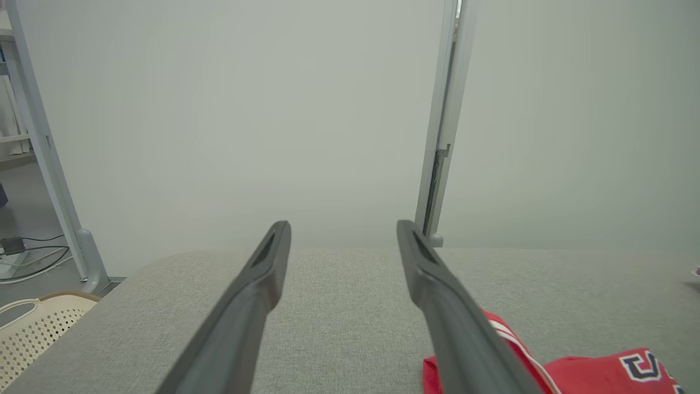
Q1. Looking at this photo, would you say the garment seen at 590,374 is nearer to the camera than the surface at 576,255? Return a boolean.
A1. true

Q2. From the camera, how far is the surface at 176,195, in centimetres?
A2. The depth is 73.9 cm.

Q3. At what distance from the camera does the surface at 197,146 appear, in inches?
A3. Depth: 27.3 in.

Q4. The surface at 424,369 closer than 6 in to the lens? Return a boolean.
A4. false

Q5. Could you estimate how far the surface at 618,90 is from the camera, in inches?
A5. That's 25.9 in.

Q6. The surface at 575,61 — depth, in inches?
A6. Estimated at 25.0 in.

